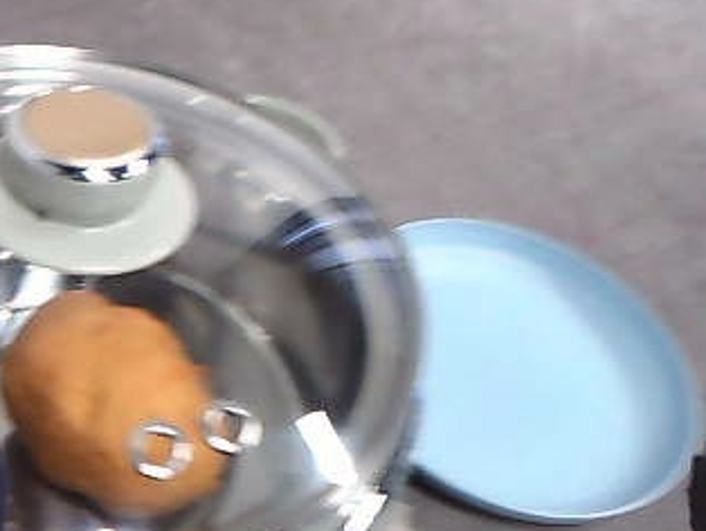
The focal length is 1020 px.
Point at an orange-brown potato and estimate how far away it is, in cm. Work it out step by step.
Pixel: (95, 367)
Endpoints: (59, 298), (165, 511)
Size in the image = √((165 − 59)² + (511 − 298)²) = 238 px
Actual size ≈ 8.9 cm
Depth = focal length × actual size ÷ size in the image = 1020 × 8.9 ÷ 238 = 38.1 cm
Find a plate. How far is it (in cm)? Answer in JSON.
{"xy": [565, 417], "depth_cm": 53.2}
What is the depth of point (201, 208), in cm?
43.8
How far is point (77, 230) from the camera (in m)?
0.31
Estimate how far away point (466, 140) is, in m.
0.71
